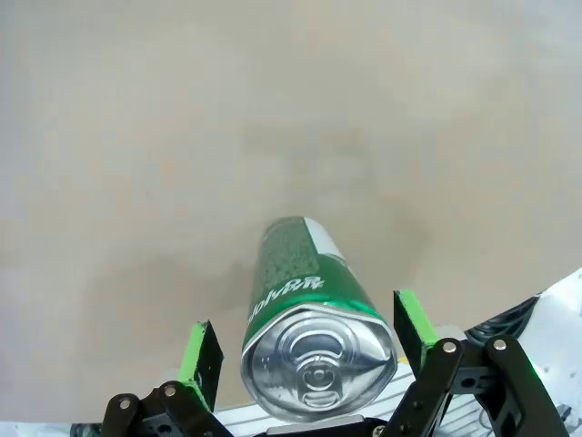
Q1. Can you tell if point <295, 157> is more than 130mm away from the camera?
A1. Yes.

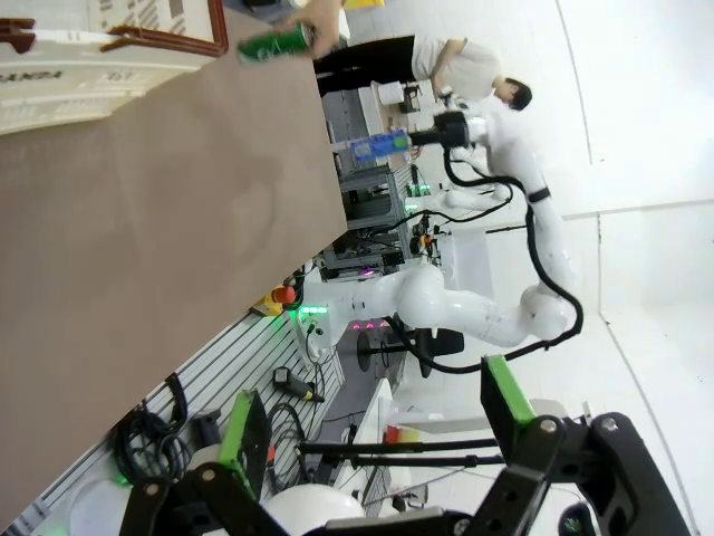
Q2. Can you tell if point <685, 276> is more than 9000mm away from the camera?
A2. No.

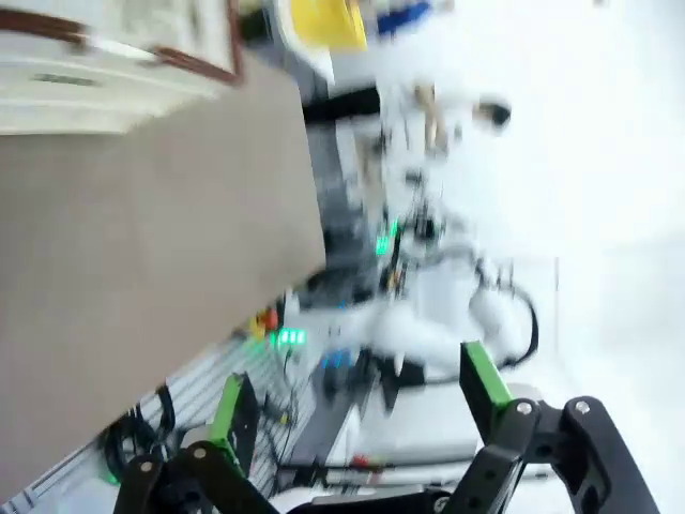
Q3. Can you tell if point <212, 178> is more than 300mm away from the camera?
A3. Yes.

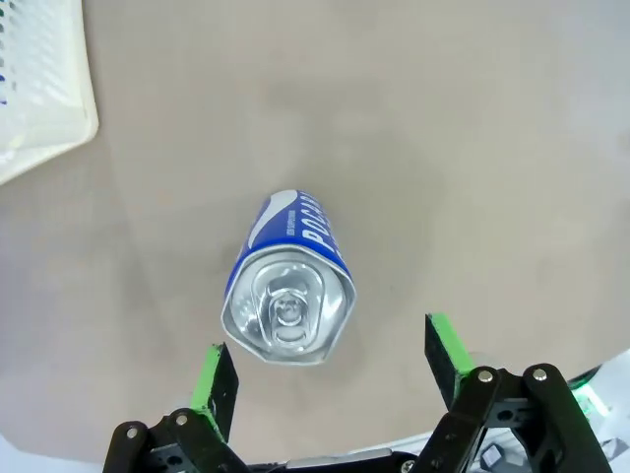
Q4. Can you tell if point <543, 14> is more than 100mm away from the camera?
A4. Yes.

